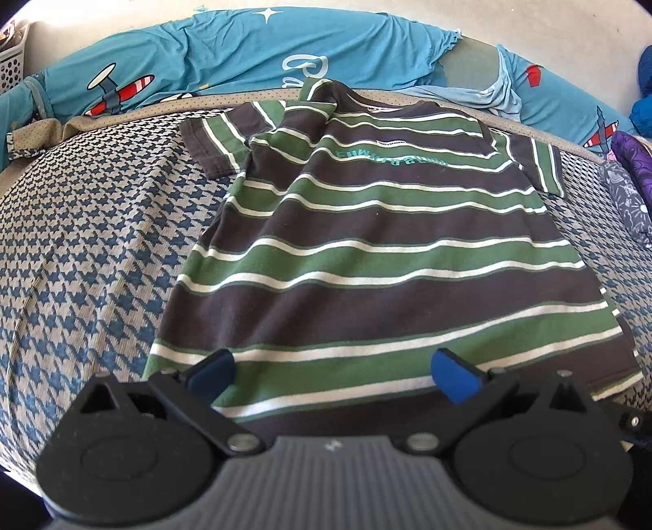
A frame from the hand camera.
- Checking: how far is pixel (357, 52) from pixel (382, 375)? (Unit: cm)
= 50.2
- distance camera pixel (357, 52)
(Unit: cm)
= 40.7
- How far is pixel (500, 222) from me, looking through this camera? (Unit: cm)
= 26.3
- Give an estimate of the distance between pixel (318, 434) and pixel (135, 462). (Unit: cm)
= 10.5
